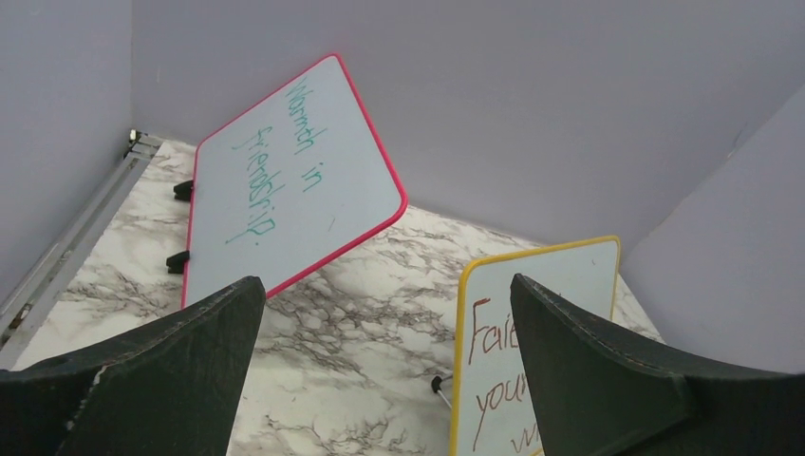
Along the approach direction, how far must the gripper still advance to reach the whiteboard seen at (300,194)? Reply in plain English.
Looking down the gripper's axis, the fingertips are behind the whiteboard seen at (300,194) by 277mm.
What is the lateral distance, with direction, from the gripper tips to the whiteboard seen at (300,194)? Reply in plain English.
I need to move sideways to line up with the whiteboard seen at (300,194), and the move is 119mm to the left.
